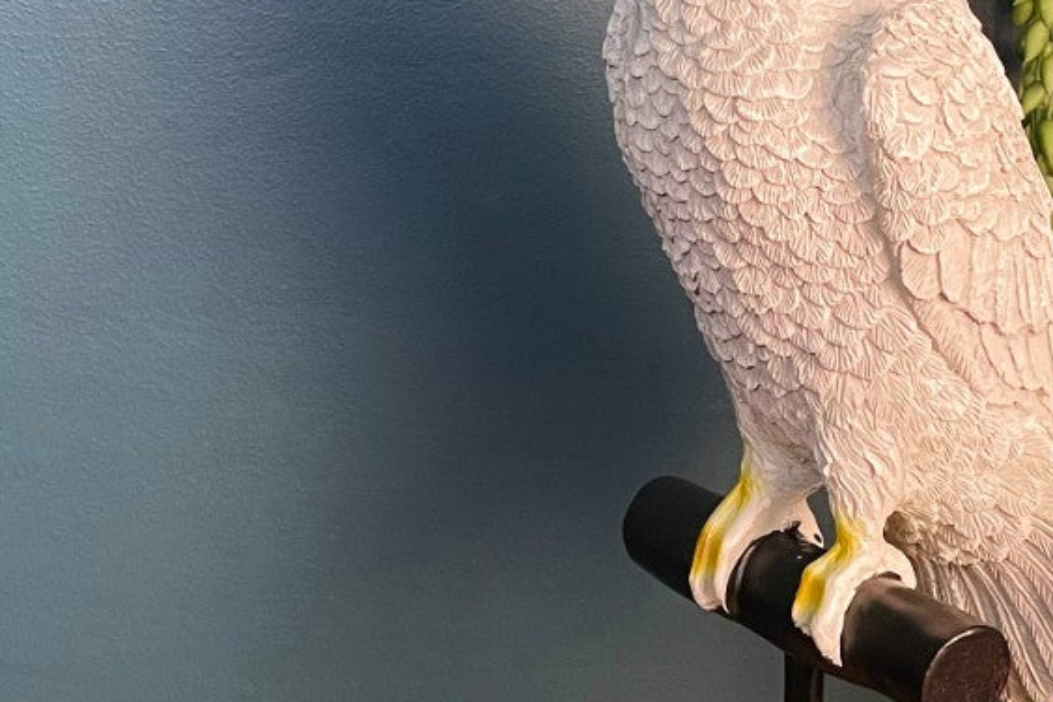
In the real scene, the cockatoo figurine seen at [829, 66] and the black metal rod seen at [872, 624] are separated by 109 millimetres, point to point.
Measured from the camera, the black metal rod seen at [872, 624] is 652 millimetres away.
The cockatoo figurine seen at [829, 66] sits 634 millimetres from the camera.
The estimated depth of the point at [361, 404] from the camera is 773 millimetres.
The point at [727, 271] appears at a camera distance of 645 millimetres.
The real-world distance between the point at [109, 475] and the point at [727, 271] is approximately 191 millimetres.
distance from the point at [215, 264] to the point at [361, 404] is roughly 47 millimetres
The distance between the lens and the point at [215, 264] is 756 millimetres.
